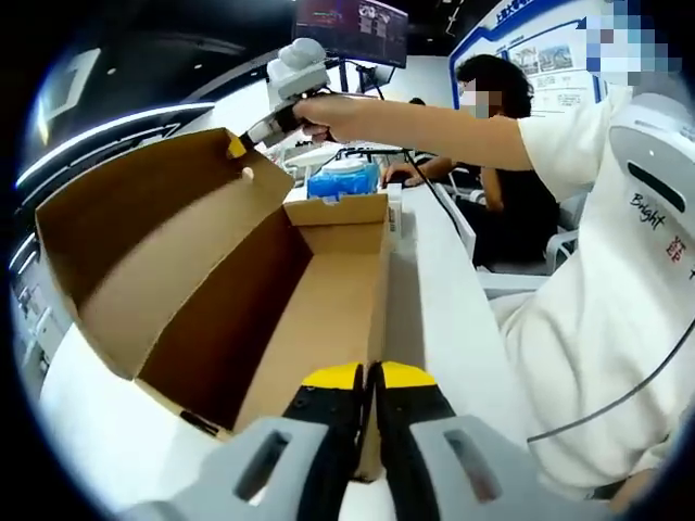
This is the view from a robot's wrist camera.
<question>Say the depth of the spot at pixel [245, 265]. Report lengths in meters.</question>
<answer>0.225</answer>
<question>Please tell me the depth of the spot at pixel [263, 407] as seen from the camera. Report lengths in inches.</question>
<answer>6.1</answer>
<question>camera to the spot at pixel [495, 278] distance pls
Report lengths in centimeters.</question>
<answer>39.7</answer>
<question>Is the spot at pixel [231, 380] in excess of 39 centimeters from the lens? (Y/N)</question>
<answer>N.</answer>
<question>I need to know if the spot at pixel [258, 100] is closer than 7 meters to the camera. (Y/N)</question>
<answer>Y.</answer>
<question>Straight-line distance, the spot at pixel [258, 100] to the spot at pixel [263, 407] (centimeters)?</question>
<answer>557.9</answer>
